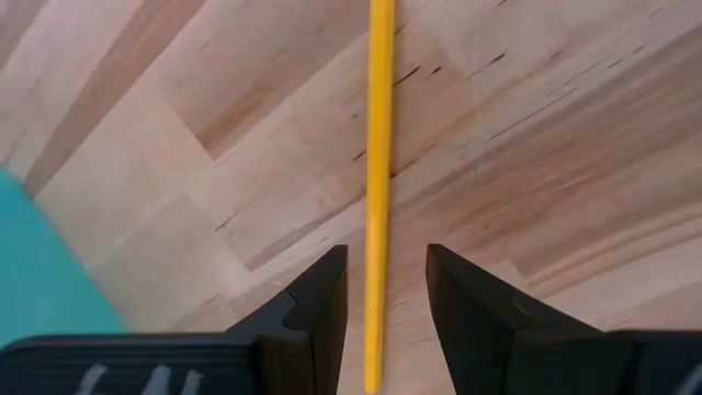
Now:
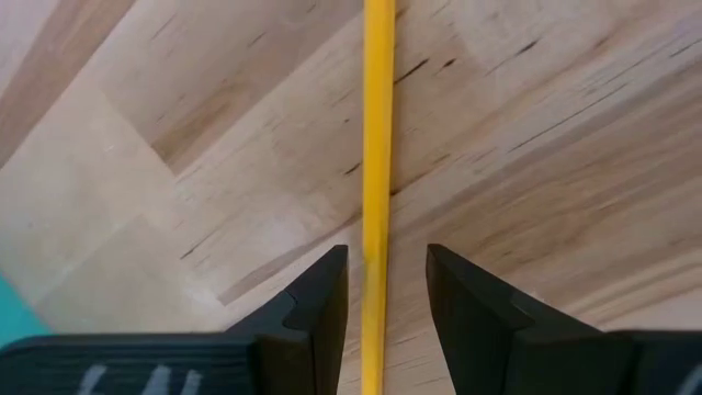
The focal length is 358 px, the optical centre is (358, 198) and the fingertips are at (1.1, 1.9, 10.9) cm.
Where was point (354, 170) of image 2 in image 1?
[360, 156]
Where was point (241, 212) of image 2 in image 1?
[267, 191]
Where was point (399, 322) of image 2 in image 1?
[398, 286]
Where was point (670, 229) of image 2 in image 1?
[618, 206]
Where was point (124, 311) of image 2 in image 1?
[165, 277]
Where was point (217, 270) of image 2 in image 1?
[244, 241]
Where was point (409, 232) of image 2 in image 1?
[405, 208]
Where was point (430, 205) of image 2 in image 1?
[421, 186]
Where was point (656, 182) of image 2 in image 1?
[604, 167]
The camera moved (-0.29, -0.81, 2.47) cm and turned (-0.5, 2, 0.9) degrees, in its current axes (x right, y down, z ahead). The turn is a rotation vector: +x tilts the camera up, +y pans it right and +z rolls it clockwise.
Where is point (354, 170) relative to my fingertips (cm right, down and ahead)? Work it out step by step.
Same point in image 1: (360, 156)
Lens distortion: small
With the camera's turn undone = (360, 156) rotated by (0.5, -2, -0.9) degrees = (347, 153)
Parallax in y = 153 - 170 = -17 px
Pixels from centre = 153 - 198 = -45 px
Depth = (focal length * move down - pixels from centre * move ahead) / parallax = (358 * (-0.81) - (-45) * 2.47) / (-17) = (-289.98 - (-111.15)) / (-17) = -178.83 / (-17) = 10.5 cm
Right of the camera = (x - centre x) * depth / focal length = (354 - 358) * 10.5 / 358 = -0.1 cm
Down from the camera = (y - centre y) * depth / focal length = (170 - 198) * 10.5 / 358 = -0.8 cm
Offset = (right, down, depth) - fingertips = (-0.1, -0.8, 10.5) - (1.1, 1.9, 10.9) = (-1.2, -2.7, -0.4) cm
Between the fingers? no
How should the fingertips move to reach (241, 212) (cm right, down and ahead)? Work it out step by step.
Same point in image 1: (267, 191)
Lens distortion: small
With the camera's turn undone = (267, 191) rotated by (0.5, -2, -0.9) degrees = (253, 189)
Parallax in y = 189 - 212 = -23 px
Pixels from centre = 189 - 198 = -9 px
Depth = (focal length * move down - pixels from centre * move ahead) / parallax = (358 * (-0.81) - (-9) * 2.47) / (-23) = (-289.98 - (-22.23)) / (-23) = -267.75 / (-23) = 11.6 cm
Right of the camera = (x - centre x) * depth / focal length = (241 - 358) * 11.6 / 358 = -3.8 cm
Down from the camera = (y - centre y) * depth / focal length = (212 - 198) * 11.6 / 358 = 0.5 cm
Offset = (right, down, depth) - fingertips = (-3.8, 0.5, 11.6) - (1.1, 1.9, 10.9) = (-4.9, -1.4, 0.7) cm
Between the fingers? maybe
